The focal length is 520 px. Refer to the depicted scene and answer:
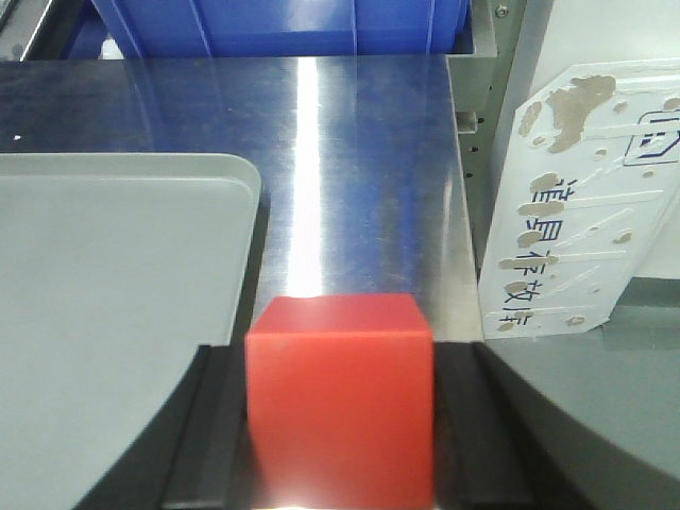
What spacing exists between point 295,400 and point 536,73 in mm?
704

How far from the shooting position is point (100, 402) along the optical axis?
0.916 ft

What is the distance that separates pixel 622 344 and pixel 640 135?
53.3 cm

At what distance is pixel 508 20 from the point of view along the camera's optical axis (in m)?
0.575

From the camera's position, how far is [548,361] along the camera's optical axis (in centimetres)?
110.2

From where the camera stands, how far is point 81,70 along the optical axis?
484 millimetres

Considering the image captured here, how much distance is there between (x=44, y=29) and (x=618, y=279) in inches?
39.29

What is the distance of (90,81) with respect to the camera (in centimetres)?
47.2

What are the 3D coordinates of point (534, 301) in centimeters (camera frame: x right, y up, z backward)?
(38.9, -12.5, -104.5)

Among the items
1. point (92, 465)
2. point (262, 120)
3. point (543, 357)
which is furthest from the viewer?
point (543, 357)

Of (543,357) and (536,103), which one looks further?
(543,357)

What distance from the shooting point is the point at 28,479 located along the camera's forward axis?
25.8cm

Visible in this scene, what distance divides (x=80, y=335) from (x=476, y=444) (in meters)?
0.278

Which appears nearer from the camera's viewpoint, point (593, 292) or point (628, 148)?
point (628, 148)

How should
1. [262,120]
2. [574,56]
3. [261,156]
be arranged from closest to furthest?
[261,156] → [262,120] → [574,56]

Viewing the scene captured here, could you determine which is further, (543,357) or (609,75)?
(543,357)

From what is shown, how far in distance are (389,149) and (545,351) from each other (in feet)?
2.891

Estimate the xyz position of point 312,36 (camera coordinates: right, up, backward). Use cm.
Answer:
(-2.3, 18.2, -47.6)

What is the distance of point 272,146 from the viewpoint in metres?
0.404

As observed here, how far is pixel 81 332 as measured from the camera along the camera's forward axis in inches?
12.00

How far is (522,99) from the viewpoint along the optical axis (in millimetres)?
720

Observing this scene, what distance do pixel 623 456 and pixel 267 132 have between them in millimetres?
374

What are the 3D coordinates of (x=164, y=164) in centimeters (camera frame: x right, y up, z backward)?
(-12.3, 5.2, -37.3)
